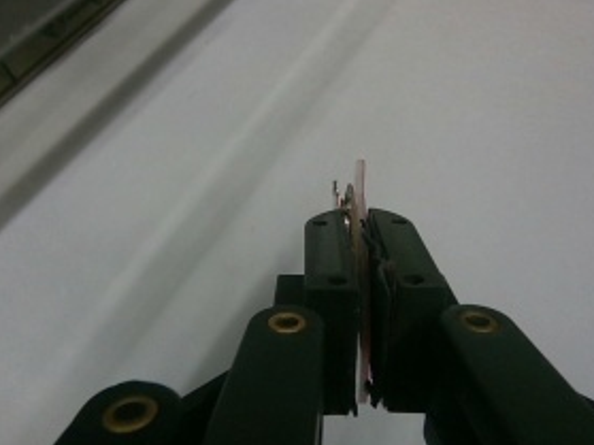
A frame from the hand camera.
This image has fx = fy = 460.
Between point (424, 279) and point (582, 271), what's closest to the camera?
point (424, 279)
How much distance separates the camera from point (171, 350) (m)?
0.142
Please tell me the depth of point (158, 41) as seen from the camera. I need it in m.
0.212
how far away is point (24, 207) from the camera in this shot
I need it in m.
0.168
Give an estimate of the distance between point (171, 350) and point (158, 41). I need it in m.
0.142
